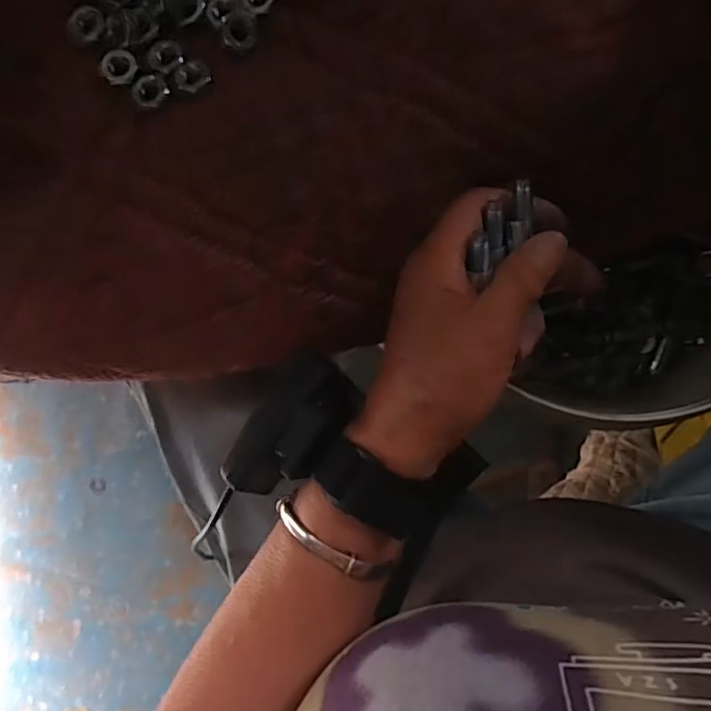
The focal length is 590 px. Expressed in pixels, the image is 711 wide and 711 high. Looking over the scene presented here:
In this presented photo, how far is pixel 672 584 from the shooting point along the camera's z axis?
269 mm

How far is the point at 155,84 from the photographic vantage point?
261 mm

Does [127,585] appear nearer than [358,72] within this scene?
No

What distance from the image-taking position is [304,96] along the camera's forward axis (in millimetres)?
268

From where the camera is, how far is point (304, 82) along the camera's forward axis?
0.267 m

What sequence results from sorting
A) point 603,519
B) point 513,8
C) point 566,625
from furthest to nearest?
1. point 603,519
2. point 513,8
3. point 566,625

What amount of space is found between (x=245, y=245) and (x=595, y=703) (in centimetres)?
22.9

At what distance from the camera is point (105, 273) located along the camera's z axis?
10.98 inches

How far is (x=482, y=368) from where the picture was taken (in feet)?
0.793

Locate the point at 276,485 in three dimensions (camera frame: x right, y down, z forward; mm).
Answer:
(-39, 64, 287)

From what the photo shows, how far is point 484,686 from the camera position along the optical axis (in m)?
0.191

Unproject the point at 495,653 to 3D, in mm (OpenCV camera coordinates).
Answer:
(48, 103, 201)

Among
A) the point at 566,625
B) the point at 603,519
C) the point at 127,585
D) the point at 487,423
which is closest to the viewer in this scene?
the point at 566,625

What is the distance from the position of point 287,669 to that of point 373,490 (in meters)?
0.082

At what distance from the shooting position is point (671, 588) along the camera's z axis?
26.6 cm

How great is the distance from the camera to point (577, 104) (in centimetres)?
25.7

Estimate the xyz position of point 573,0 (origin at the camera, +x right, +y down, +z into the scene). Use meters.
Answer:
(0.092, -0.150, 0.248)

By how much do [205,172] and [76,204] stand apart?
63mm

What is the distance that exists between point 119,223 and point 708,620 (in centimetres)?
28.8

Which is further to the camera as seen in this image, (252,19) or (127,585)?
(127,585)

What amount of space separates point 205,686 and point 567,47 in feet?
1.023

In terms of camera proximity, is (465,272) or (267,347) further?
(267,347)

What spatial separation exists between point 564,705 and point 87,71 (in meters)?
0.320
